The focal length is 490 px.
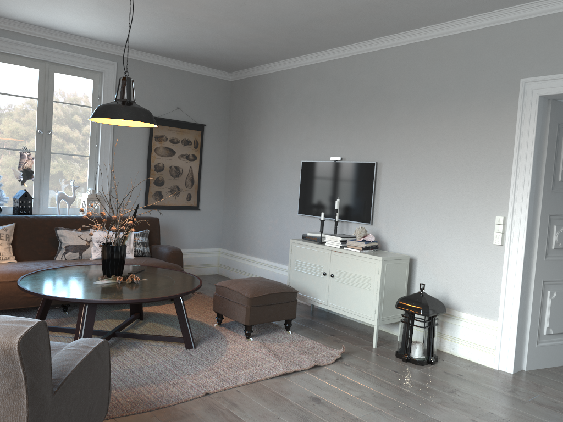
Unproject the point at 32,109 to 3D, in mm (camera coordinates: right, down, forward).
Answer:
(-2638, -1040, 5159)

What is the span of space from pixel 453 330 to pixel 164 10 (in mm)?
3670

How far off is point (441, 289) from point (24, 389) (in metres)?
3.39

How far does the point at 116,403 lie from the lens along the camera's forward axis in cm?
271

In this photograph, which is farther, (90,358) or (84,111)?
(84,111)

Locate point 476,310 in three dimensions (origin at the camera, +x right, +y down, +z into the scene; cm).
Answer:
(156, 82, 389)

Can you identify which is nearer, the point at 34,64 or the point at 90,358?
the point at 90,358

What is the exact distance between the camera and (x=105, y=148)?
5.62 meters

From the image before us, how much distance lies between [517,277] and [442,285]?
643 millimetres

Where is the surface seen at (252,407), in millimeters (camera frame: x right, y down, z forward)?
(-169, 1149, 2804)

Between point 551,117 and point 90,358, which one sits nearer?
point 90,358

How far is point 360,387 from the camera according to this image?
3192mm

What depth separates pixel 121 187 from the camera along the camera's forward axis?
580cm

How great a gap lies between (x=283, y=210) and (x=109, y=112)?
8.95 ft

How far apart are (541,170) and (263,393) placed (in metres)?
2.61

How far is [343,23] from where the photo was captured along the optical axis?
4289mm

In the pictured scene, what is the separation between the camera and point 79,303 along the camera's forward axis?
307 centimetres

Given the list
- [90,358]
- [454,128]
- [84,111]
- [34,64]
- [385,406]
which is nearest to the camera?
[90,358]

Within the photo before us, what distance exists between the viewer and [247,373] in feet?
10.7

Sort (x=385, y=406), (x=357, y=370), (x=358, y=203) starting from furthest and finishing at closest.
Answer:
(x=358, y=203), (x=357, y=370), (x=385, y=406)

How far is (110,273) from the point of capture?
11.8 feet

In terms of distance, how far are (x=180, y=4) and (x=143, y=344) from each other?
2775 millimetres

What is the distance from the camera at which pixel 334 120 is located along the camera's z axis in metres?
5.14
